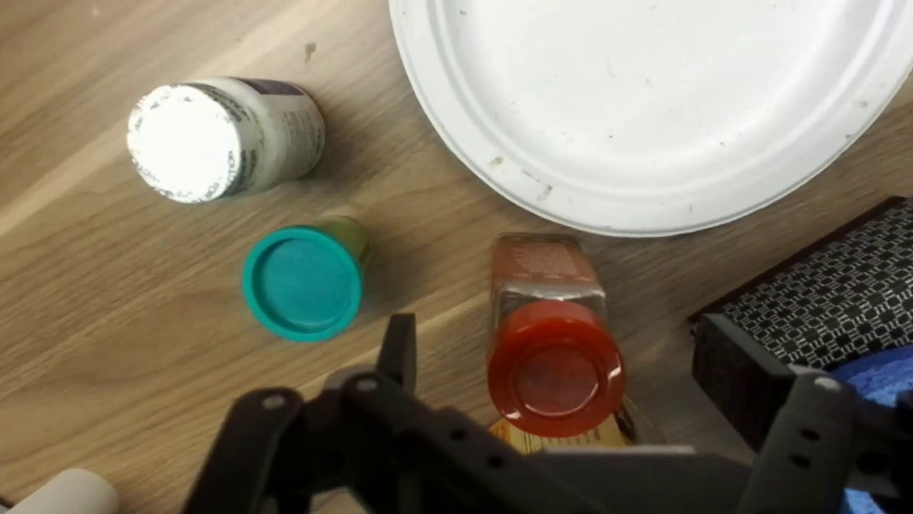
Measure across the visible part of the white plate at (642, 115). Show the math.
Physical span ≈ 18.6 cm
Edges: (430, 118), (874, 118)
Span in the image = 874 − 430 = 444 px
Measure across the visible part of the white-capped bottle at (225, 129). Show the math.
Physical span ≈ 4.1 cm
Edges: (217, 77), (235, 194)
Span in the image = √((235 − 217)² + (194 − 77)²) = 118 px
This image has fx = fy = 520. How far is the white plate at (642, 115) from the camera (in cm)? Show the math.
Distance = focal length × physical span ÷ span in the image = 520 × 18.6 ÷ 444 = 21.8 cm
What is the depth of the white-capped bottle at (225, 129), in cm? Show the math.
Distance = focal length × physical span ÷ span in the image = 520 × 4.1 ÷ 118 = 18.1 cm
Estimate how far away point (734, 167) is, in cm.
23.4
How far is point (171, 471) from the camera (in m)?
0.321
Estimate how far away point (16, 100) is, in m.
0.259
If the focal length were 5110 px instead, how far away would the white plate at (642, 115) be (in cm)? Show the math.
Distance = focal length × physical span ÷ span in the image = 5110 × 18.6 ÷ 444 = 214.1 cm
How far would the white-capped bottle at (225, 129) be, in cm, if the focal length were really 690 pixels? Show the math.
Distance = focal length × physical span ÷ span in the image = 690 × 4.1 ÷ 118 = 24.0 cm
